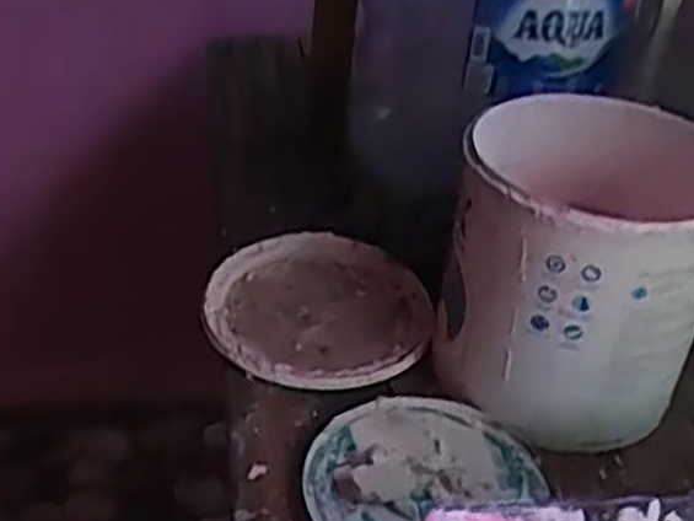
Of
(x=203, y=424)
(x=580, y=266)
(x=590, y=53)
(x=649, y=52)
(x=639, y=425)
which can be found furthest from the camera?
(x=203, y=424)

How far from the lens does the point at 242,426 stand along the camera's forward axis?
2.040ft

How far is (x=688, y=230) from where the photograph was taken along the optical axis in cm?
55.4

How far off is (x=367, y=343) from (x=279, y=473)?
13.2cm

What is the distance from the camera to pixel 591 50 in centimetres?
76.5

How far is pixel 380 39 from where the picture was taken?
0.876 m

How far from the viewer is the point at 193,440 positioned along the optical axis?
4.778ft

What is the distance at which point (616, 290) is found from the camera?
568 millimetres

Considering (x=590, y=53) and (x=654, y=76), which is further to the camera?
(x=654, y=76)

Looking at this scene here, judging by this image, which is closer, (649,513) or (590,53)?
(649,513)

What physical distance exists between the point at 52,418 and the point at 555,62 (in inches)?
35.91

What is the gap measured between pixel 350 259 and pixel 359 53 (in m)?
0.225

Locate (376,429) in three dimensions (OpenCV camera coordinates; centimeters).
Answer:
(1.9, 11.2, 62.8)

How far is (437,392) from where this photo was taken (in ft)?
2.184

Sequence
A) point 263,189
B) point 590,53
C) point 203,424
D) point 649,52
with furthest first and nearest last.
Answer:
1. point 203,424
2. point 263,189
3. point 649,52
4. point 590,53

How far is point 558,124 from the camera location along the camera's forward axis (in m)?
0.677

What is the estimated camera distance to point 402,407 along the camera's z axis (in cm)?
64.7

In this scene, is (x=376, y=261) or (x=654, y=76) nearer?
(x=376, y=261)

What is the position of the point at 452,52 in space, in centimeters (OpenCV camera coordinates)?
(10.1, -20.1, 91.7)

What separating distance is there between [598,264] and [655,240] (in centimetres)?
3.3

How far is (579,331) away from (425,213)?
0.239 metres

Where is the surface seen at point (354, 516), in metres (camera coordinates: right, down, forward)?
(0.004, 0.152, 0.564)

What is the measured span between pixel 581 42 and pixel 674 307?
0.870 feet
